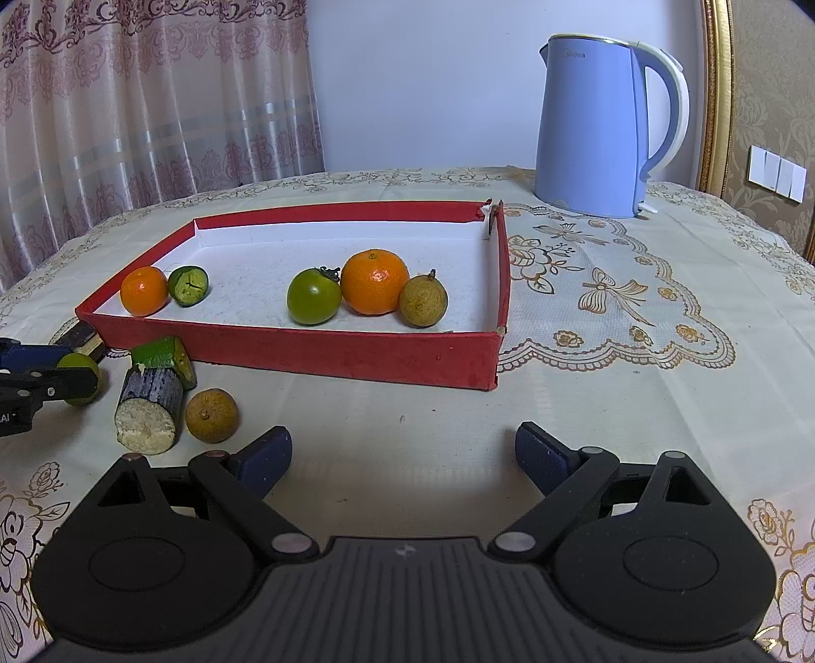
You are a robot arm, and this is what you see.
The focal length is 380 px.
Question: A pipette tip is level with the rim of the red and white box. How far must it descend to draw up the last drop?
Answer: About 3.1 cm.

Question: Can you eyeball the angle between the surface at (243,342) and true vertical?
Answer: About 7 deg.

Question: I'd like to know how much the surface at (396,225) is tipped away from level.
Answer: About 64 deg.

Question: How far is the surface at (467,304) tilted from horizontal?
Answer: About 1 deg.

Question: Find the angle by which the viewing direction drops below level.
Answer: About 36 deg.

